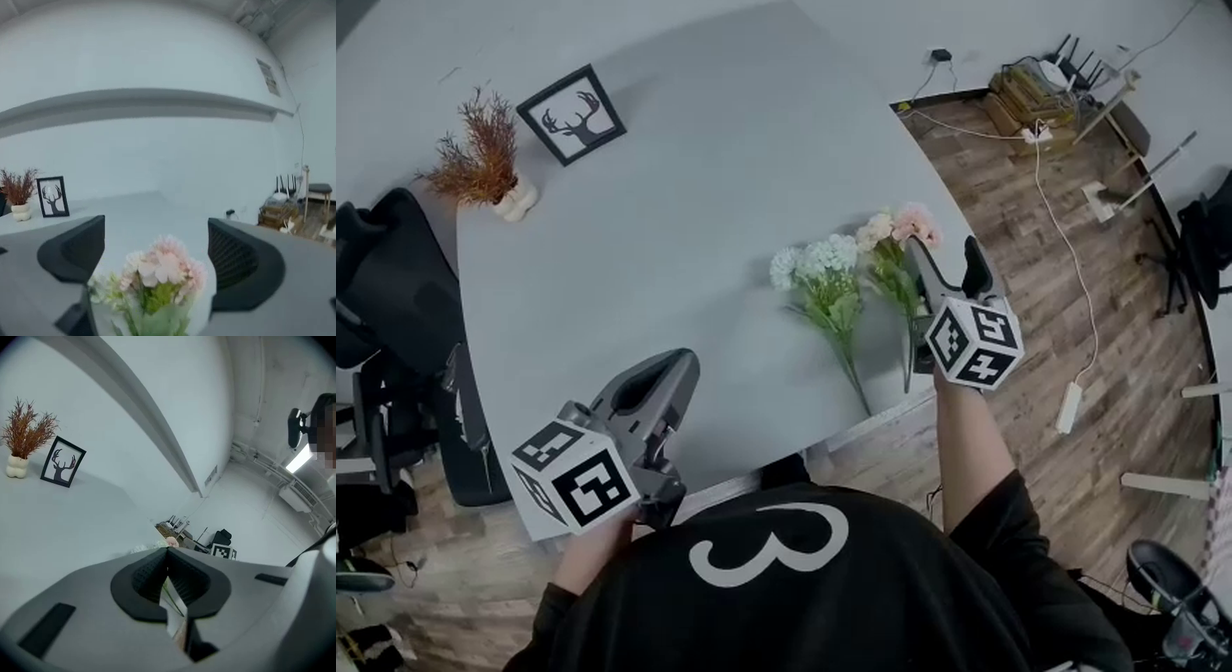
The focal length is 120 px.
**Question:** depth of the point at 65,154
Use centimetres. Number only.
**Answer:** 71.6

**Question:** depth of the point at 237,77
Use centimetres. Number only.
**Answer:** 102.4

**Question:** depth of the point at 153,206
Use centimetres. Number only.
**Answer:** 60.6

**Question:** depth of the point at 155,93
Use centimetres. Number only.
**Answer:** 82.8

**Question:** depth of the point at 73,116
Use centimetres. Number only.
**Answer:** 72.6

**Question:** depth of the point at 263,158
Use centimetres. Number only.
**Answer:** 134.5

